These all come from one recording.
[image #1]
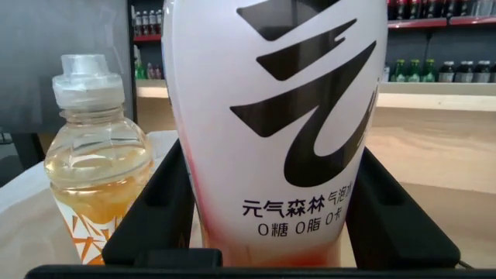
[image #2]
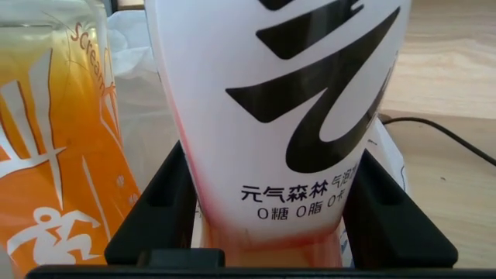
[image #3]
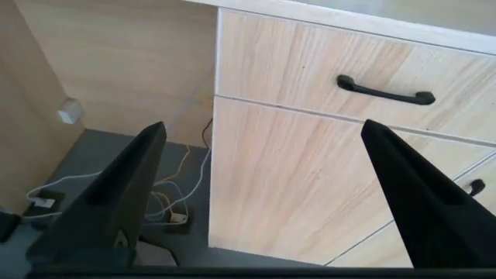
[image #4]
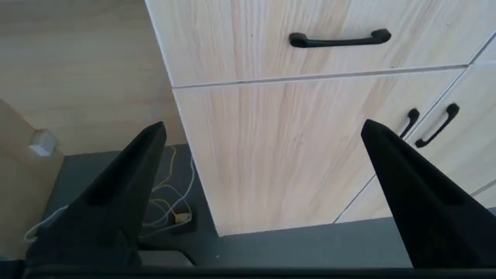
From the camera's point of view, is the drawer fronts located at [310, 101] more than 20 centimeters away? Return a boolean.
True
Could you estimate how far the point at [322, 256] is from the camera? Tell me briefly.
I'd estimate 95 centimeters.
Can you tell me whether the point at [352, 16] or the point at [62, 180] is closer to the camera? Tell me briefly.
Pretty sure it's the point at [352, 16].
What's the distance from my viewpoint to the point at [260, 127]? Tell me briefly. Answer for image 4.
47 centimeters.
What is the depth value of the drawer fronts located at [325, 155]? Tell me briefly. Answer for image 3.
It's roughly 47 centimeters from the lens.
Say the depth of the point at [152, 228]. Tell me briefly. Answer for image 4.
It's roughly 102 centimeters from the lens.
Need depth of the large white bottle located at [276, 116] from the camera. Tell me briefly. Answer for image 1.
Close to 6 centimeters.
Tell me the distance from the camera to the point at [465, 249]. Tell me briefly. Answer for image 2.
Close to 15 centimeters.
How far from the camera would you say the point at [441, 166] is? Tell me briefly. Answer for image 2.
The depth is 22 centimeters.
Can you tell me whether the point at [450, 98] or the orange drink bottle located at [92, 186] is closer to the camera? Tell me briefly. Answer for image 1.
The orange drink bottle located at [92, 186], I think.
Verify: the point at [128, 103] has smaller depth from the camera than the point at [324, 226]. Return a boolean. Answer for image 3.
False
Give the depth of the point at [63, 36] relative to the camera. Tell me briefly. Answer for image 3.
84 centimeters.
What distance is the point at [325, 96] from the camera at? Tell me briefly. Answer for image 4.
42 centimeters, roughly.
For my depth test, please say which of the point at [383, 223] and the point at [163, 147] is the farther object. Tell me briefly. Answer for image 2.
The point at [163, 147], by depth.
